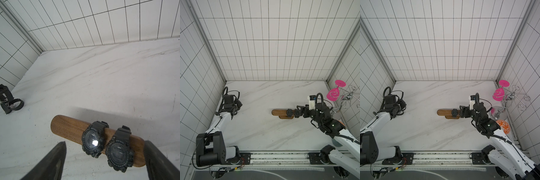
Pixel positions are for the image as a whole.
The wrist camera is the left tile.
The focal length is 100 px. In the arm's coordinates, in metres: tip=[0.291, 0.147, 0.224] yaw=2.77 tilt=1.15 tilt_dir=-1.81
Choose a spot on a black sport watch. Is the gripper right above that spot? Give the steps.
Black sport watch: at (93, 140)
Spot straight below the gripper: (122, 161)
Error right in the picture ~ -0.057 m
Error up in the picture ~ 0.034 m
Picture right, in the arm's axes = (cos(yaw), sin(yaw)) = (cos(2.77), sin(2.77)) = (-0.932, 0.363)
Picture up, in the arm's axes = (-sin(yaw), cos(yaw)) = (-0.363, -0.932)
Move = error right * picture right + error up * picture up = -0.057 * (-0.932, 0.363) + 0.034 * (-0.363, -0.932) = (0.041, -0.052) m
Target = tip + move = (0.291, 0.147) + (0.041, -0.052) = (0.332, 0.095) m
Distance to move = sqrt(0.041**2 + (-0.052)**2) = 0.066 m
Lined up (within 0.02 m)? 0.066 >= 0.02, so no
